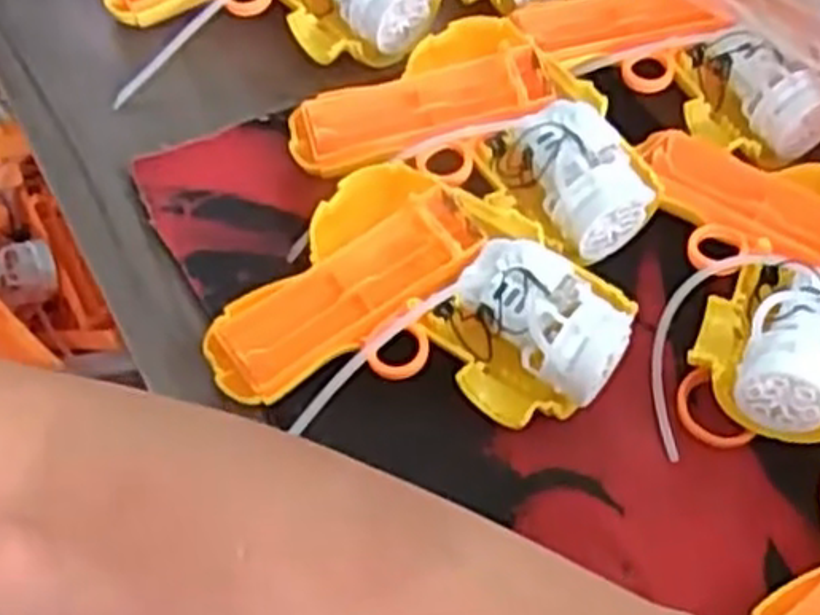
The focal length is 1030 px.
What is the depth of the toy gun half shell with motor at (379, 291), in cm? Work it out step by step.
Opposite edges: (210, 322), (627, 353)
True size: about 16.0 cm
Apparent size = sqrt((627 - 210)^2 + (353 - 322)^2) = 418 px
Distance = focal length * true size / apparent size = 1030 * 16.0 / 418 = 39.4 cm
